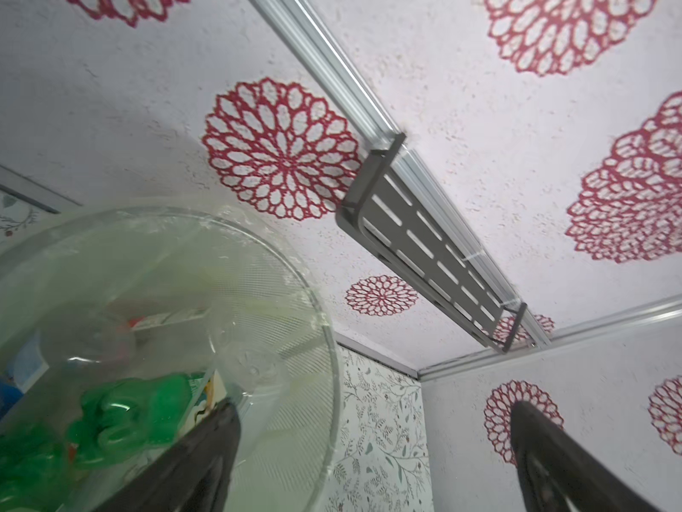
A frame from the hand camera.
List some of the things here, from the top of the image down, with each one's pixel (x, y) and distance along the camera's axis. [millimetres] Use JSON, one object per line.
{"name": "gray slotted rack", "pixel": [296, 22], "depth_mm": 279}
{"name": "gray slotted rack", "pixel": [378, 210], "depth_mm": 343}
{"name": "green plastic bottle", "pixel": [122, 419], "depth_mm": 243}

